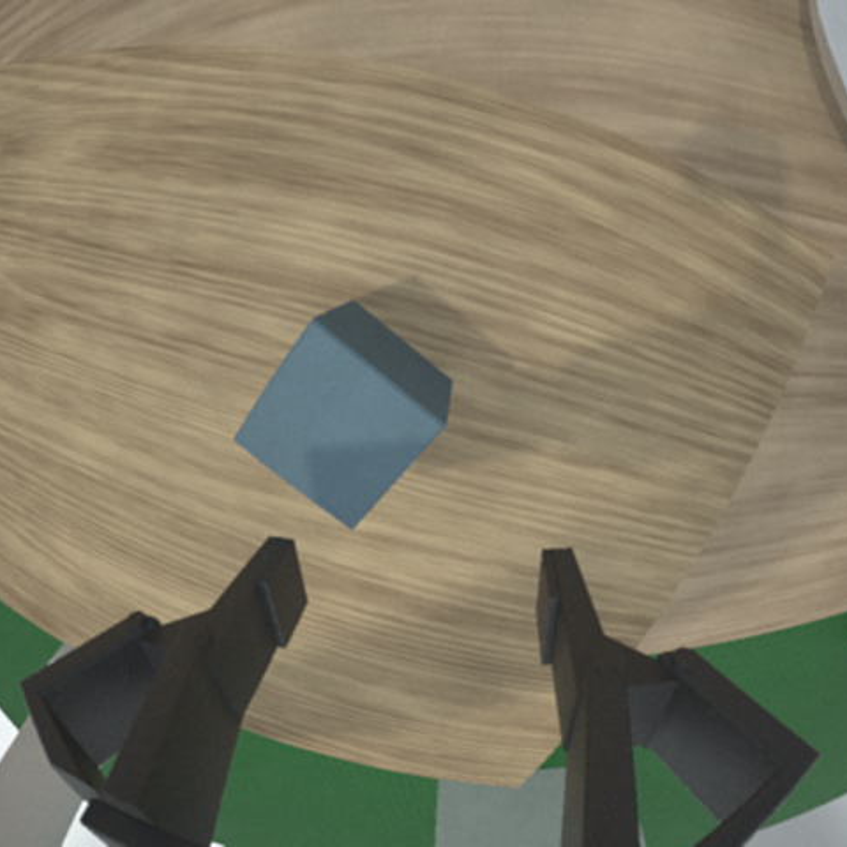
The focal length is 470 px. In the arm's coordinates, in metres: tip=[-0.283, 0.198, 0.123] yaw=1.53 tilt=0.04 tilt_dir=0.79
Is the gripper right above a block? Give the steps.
Block: at (346, 412)
Where the gripper would land: (434, 466)
Error right in the image ≈ -0.020 m
Error up in the image ≈ 0.039 m
Image right, in the arm's axes = (cos(yaw), sin(yaw)) = (cos(1.53), sin(1.53)) = (0.041, 0.999)
Image up, in the arm's axes = (-sin(yaw), cos(yaw)) = (-0.999, 0.041)
Move = error right · image right + error up · image up = -0.020 · (0.041, 0.999) + 0.039 · (-0.999, 0.041) = (-0.040, -0.018) m
Target = tip + move = (-0.283, 0.198) + (-0.040, -0.018) = (-0.323, 0.180) m
Length of the move = √((-0.040)² + (-0.018)²) = 0.044 m
Lined up (within 0.02 m)? 0.044 ≥ 0.02, so no
